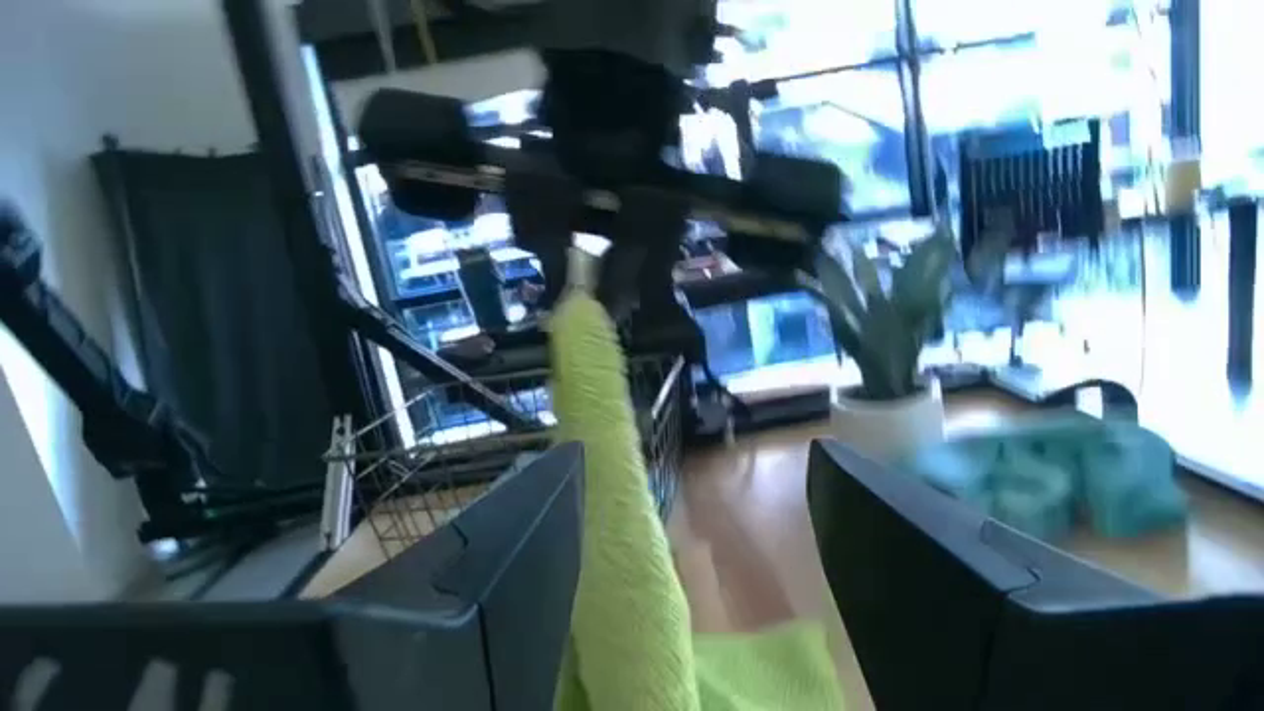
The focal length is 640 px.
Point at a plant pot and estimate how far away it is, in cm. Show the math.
Location: (883, 427)
Edge pixels: (832, 427), (942, 417)
Apparent span = sqrt((942 - 832)^2 + (427 - 417)^2) = 110 px
Physical span: about 9.7 cm
Distance = focal length * physical span / apparent span = 640 * 9.7 / 110 = 56.4 cm
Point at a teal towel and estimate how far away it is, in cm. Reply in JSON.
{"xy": [1055, 467], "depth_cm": 47.4}
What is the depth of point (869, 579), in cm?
8.3
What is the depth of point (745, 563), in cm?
49.4
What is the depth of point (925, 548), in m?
0.07
